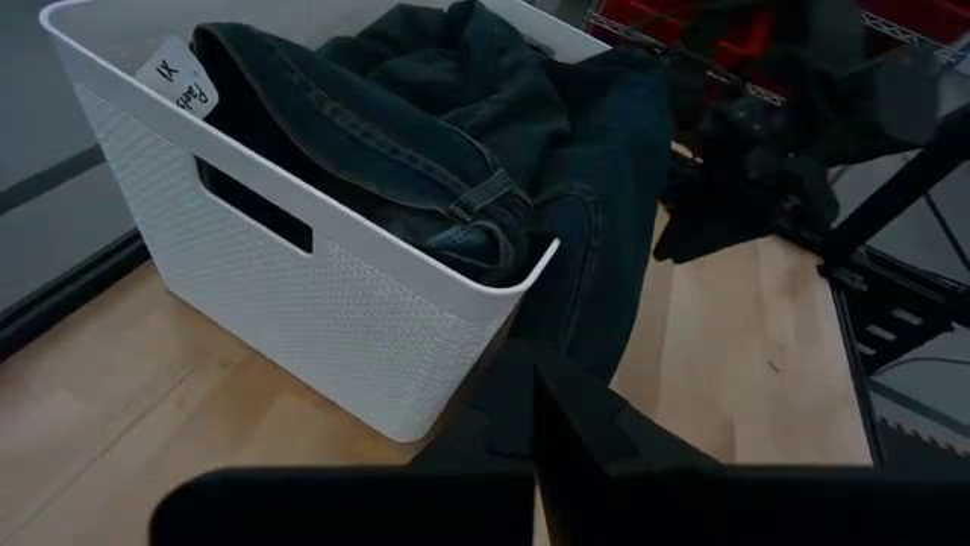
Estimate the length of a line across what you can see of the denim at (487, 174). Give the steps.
Physical span ≈ 28.3 cm
Opposite edges: (220, 95), (652, 224)
Span in the image = √((652 − 220)² + (224 − 95)²) = 451 px
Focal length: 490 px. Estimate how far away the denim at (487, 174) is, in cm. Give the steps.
Distance from the camera = focal length × physical span ÷ span in the image = 490 × 28.3 ÷ 451 = 30.7 cm
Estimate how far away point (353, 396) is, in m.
0.355
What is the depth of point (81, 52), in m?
0.236
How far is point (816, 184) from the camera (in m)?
0.366
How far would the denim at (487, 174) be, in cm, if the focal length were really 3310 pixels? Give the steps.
Distance from the camera = focal length × physical span ÷ span in the image = 3310 × 28.3 ÷ 451 = 207.7 cm
